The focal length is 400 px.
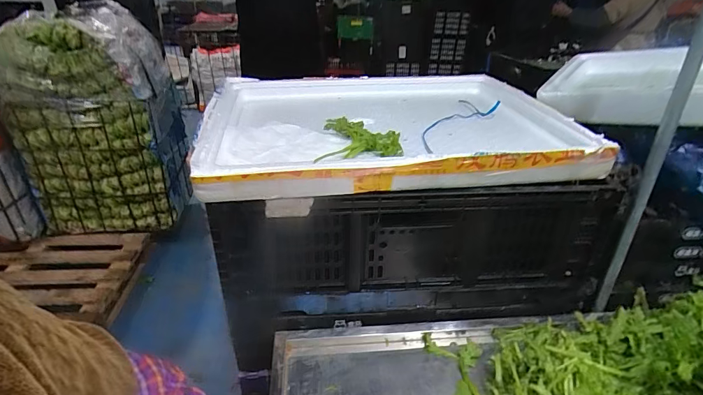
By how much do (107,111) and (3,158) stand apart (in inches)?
22.59

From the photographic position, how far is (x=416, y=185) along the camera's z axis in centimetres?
56.1

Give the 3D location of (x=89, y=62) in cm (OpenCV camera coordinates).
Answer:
(-123.8, -63.8, 190.9)

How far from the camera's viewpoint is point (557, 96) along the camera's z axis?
2.421ft

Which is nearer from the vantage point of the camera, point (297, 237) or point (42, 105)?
point (297, 237)

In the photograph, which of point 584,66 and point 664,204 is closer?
point 664,204

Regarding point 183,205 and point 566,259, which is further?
point 183,205

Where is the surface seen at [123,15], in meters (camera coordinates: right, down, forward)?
(-1.228, -0.980, 2.178)

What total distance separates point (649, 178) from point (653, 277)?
0.23 m

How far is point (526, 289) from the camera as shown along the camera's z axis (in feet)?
2.18

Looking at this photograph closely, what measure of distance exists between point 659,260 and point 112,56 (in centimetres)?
222.4

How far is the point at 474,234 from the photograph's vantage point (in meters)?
0.61

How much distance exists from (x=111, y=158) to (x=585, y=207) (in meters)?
2.06

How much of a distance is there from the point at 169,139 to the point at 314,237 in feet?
6.13

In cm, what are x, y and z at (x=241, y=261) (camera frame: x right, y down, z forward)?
(-16.7, 9.7, 61.3)

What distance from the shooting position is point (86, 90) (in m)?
1.89

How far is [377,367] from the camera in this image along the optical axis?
1.987 feet

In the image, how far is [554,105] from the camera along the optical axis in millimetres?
746

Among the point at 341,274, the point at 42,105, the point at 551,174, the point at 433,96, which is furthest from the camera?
the point at 42,105

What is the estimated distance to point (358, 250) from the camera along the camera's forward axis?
24.26 inches

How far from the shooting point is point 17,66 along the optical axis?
190.7 cm

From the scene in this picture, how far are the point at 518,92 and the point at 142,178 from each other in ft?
5.97

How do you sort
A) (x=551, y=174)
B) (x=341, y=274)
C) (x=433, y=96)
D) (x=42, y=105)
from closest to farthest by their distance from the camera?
(x=551, y=174), (x=341, y=274), (x=433, y=96), (x=42, y=105)
